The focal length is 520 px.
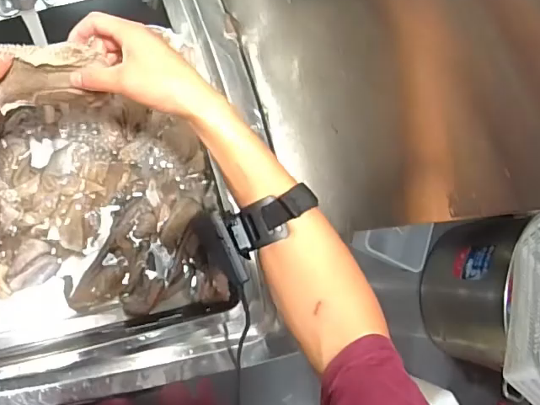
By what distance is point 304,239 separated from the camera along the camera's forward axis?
0.422 metres

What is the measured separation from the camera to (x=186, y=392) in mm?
555

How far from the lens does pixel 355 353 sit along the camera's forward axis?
15.67 inches

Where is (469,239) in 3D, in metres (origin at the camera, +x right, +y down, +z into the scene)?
(0.584, 0.086, 1.403)

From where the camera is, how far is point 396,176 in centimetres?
47.3

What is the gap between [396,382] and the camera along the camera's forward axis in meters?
0.357

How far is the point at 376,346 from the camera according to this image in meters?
0.394

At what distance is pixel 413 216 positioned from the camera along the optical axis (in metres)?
0.466

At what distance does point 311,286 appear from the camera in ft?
1.367

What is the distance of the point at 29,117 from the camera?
1.897 feet

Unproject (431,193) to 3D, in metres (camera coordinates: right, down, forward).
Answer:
(0.152, -0.011, 0.464)
